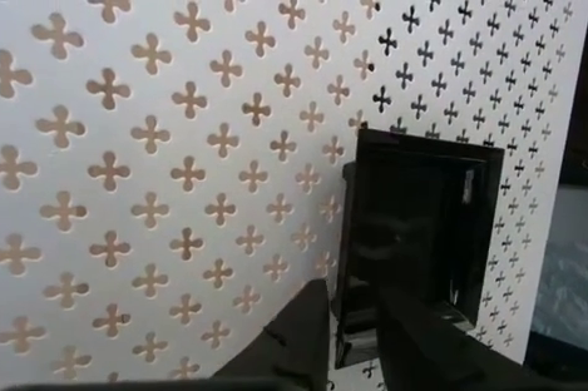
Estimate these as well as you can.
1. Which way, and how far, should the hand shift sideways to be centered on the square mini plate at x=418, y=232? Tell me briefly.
About 2.1 cm right.
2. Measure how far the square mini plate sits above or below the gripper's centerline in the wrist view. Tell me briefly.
1.0 cm up relative to the gripper axis.
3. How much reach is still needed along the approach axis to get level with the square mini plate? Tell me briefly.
Roughly 2.6 cm.
